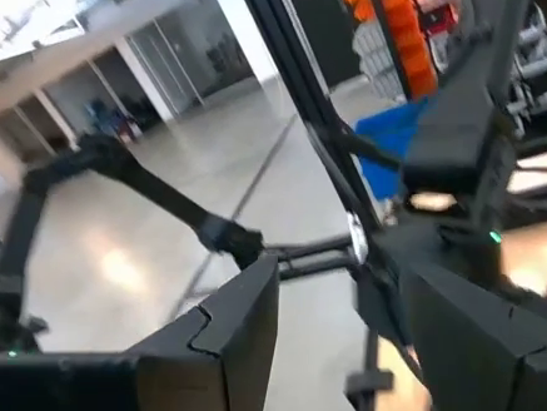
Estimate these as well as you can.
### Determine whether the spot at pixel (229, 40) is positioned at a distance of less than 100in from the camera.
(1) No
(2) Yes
1

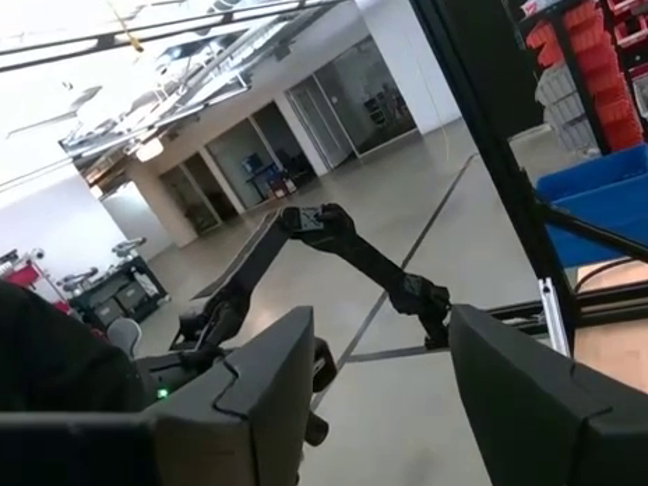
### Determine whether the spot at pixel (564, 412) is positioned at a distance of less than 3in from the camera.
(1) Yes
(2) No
1

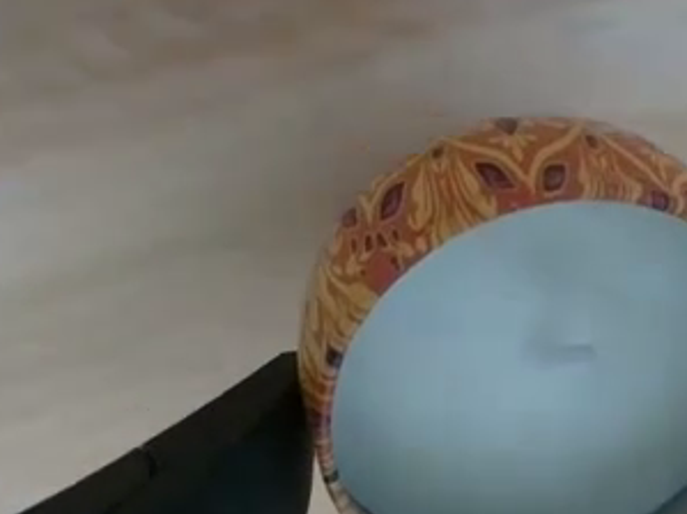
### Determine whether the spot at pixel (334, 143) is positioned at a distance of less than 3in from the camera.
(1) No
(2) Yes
1

